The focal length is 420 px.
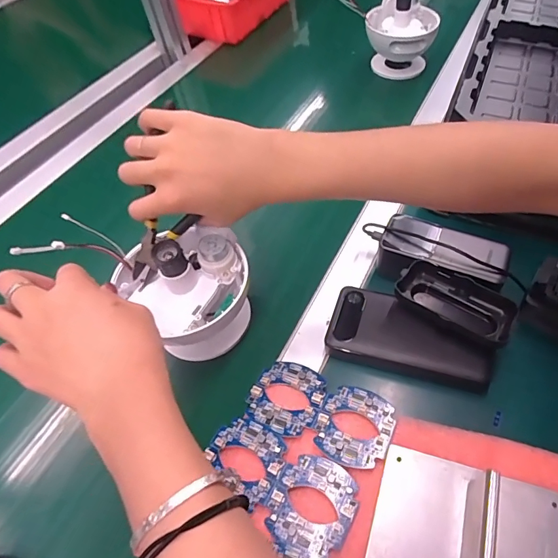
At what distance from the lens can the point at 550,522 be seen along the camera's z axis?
28.0 centimetres

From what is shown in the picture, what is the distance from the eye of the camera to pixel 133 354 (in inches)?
10.69

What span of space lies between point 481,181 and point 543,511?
25.2cm

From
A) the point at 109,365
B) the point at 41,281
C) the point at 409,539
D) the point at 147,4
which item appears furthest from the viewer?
the point at 147,4

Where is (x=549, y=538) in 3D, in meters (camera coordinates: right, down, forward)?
(0.200, 0.192, 0.276)

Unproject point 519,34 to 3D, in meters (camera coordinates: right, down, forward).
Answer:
(0.327, -0.332, 0.524)

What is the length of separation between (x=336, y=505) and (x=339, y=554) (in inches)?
1.23

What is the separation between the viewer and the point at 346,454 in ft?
1.09

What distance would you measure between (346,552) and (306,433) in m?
0.09

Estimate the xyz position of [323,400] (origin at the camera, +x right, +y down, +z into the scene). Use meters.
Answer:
(0.042, 0.108, 0.366)

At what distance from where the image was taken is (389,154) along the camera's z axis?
290mm

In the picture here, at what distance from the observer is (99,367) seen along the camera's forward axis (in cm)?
26.9

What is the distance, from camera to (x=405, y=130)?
0.29m

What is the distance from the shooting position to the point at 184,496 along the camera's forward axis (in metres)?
0.22

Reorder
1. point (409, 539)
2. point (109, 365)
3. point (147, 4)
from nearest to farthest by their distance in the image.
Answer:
1. point (109, 365)
2. point (409, 539)
3. point (147, 4)

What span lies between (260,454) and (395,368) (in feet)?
0.46

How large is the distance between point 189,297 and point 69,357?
129mm

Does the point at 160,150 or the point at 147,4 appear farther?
the point at 147,4

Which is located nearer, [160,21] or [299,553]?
[299,553]

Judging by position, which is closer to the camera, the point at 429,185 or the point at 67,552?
the point at 429,185

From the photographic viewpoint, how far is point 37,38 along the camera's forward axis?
1.30 meters

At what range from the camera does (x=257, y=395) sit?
0.38 m

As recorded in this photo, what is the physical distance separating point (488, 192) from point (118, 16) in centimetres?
140.1
